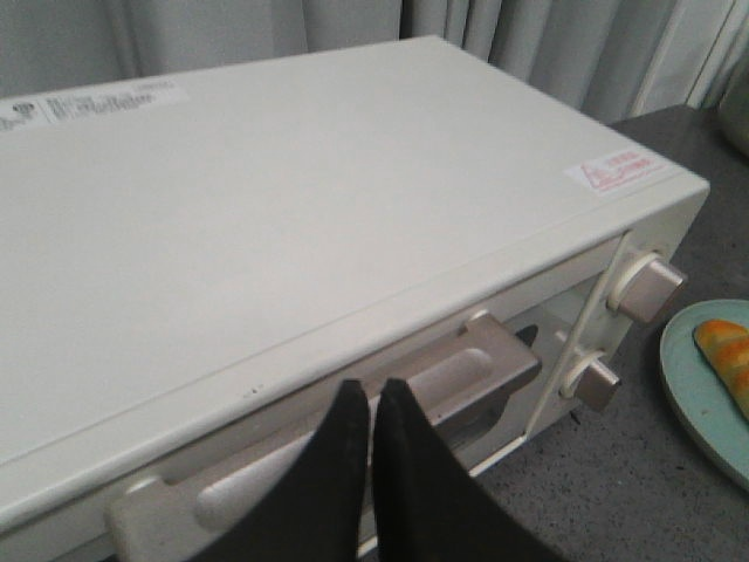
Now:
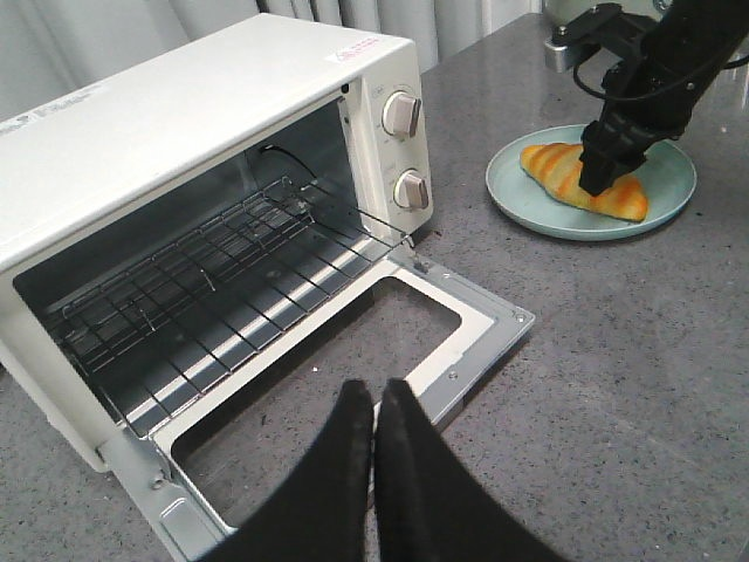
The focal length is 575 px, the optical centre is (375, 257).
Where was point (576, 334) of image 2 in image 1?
out of view
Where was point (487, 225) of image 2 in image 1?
[647, 428]
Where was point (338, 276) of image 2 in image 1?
hidden
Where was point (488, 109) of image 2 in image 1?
hidden
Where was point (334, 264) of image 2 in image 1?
hidden
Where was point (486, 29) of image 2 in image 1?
[634, 111]
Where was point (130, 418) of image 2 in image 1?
out of view
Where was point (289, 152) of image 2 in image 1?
hidden
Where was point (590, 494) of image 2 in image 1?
out of view
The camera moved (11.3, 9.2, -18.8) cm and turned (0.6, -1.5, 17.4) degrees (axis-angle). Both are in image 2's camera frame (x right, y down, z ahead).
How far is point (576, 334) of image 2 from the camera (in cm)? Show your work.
Same point in image 1: out of view, so can't triangulate
Depth ~ 46.1 cm
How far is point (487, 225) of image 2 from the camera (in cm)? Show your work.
Same point in image 1: (647, 428)
Lens distortion: small
Corrected for the turn = (647, 428) rotated by (-0.6, 1.5, -17.4) degrees = (707, 344)
Shift in x = 707 - 487 = 220 px
Pixels from centre = 707 - 375 = 332 px
Depth = (focal length * move right - pixels from centre * move ahead) / shift = (575 * 11.3 - 332 * (-18.8)) / 220 = (6497.5 - (-6241.6)) / 220 = 12739.1 / 220 = 57.9 cm
